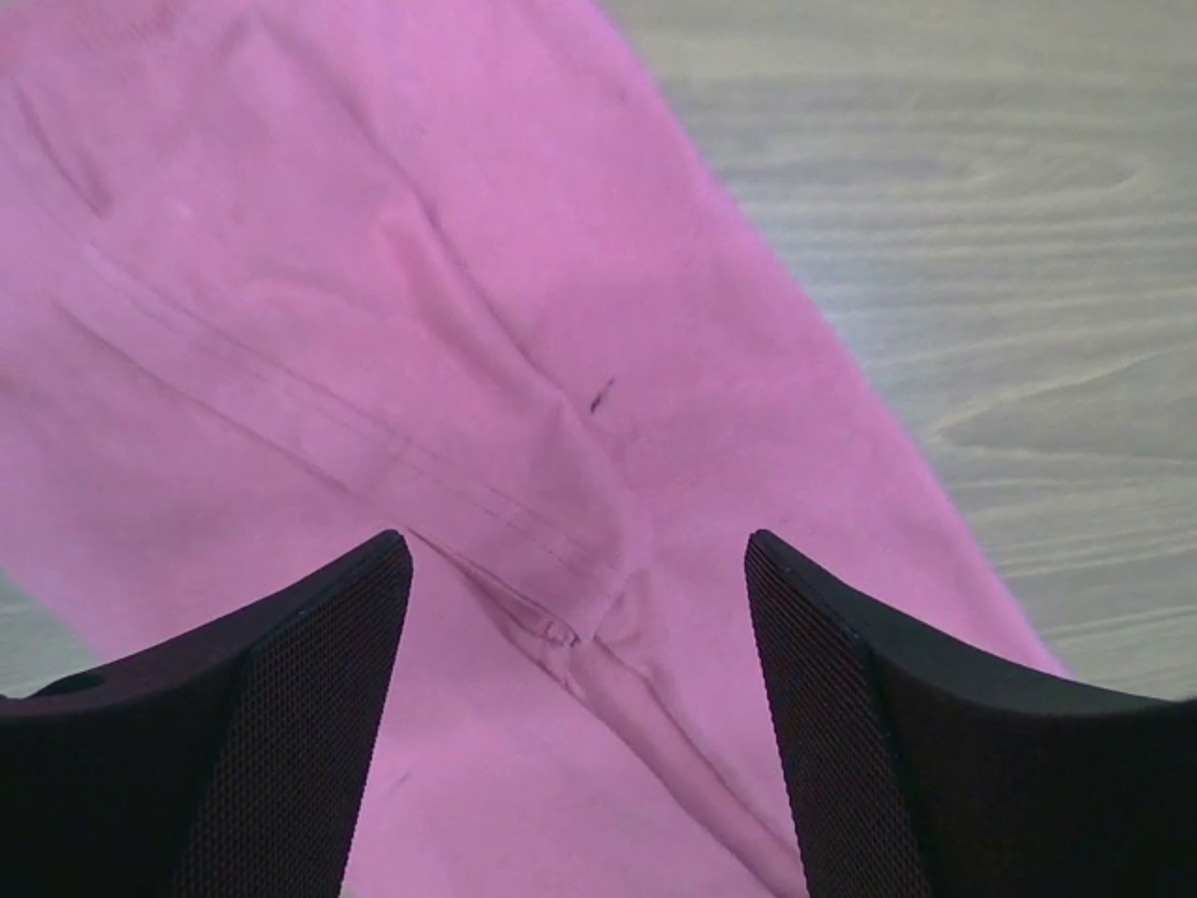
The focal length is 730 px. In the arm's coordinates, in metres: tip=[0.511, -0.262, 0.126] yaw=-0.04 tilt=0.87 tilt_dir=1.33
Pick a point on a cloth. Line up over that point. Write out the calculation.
Cloth: at (360, 266)
Spot straight below the gripper: (520, 497)
Offset right in the picture ≈ -0.050 m
Offset up in the picture ≈ 0.073 m
Picture right, in the arm's axes = (cos(yaw), sin(yaw)) = (cos(-0.04), sin(-0.04)) = (0.999, -0.040)
Picture up, in the arm's axes = (-sin(yaw), cos(yaw)) = (0.040, 0.999)
Move = offset right × picture right + offset up × picture up = -0.050 × (0.999, -0.040) + 0.073 × (0.040, 0.999) = (-0.047, 0.075) m
Target = tip + move = (0.511, -0.262) + (-0.047, 0.075) = (0.464, -0.187) m
Distance to move = √((-0.047)² + 0.075²) = 0.089 m
Lined up before moving (within 0.02 m)? 0.089 ≥ 0.02, so no
